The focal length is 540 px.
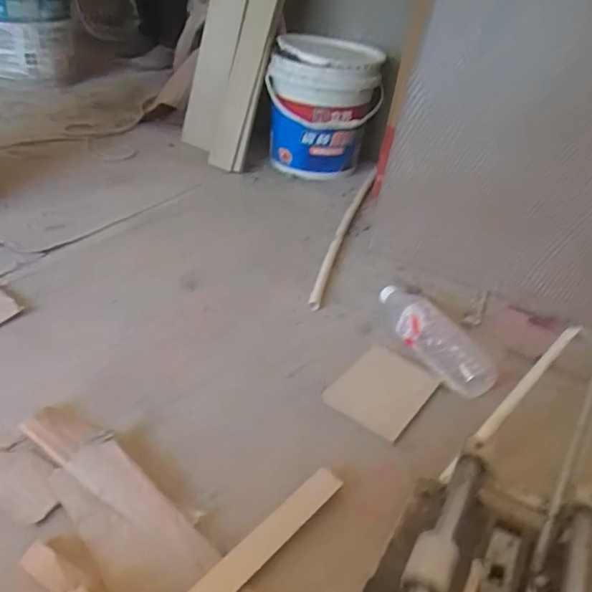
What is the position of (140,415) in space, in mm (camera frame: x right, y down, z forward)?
(-187, 143, 652)

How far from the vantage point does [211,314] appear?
0.832 metres

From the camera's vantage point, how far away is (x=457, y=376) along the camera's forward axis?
0.747m

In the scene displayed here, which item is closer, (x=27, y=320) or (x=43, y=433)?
(x=43, y=433)

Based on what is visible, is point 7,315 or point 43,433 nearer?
point 43,433

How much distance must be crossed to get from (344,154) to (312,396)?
76.8 centimetres

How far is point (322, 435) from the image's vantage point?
0.657 m

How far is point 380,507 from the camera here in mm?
571

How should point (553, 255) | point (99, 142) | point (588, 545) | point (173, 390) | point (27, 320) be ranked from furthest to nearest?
point (99, 142), point (553, 255), point (27, 320), point (173, 390), point (588, 545)

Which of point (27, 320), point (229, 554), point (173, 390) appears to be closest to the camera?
point (229, 554)

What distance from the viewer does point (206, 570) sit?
513 mm

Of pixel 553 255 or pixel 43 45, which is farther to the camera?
pixel 43 45

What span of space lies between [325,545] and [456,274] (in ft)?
1.910

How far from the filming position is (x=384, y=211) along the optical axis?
3.464ft

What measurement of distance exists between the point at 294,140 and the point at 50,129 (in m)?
0.616

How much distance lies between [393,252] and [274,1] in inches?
26.70

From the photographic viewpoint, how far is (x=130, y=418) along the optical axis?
2.111 feet

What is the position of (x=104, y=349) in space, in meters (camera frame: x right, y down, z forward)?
(-0.265, 0.074, 0.750)

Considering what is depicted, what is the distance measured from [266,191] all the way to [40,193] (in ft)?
1.542

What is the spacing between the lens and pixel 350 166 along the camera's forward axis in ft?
4.396

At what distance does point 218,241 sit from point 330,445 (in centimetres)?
53.6

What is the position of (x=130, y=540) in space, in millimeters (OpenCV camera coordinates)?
(-161, 238, 530)

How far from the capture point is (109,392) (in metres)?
0.675
